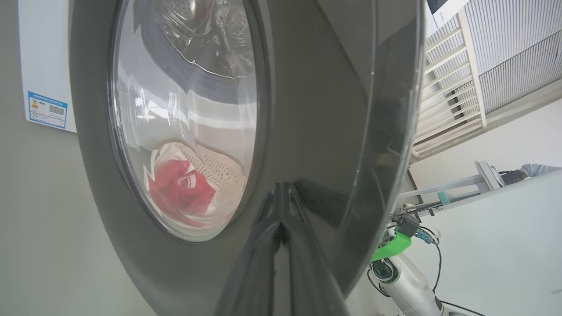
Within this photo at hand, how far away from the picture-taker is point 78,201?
540mm

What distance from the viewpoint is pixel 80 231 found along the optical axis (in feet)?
1.677

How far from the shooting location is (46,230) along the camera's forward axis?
467 mm

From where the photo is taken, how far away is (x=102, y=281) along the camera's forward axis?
496 millimetres

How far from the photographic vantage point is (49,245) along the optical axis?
1.501 ft

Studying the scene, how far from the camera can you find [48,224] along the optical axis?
1.558ft

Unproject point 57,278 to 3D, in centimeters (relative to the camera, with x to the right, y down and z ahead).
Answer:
(-50.0, 24.0, 44.1)

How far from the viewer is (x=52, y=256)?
0.453m

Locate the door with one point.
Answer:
[316, 109]

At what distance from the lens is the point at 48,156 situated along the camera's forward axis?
500 millimetres
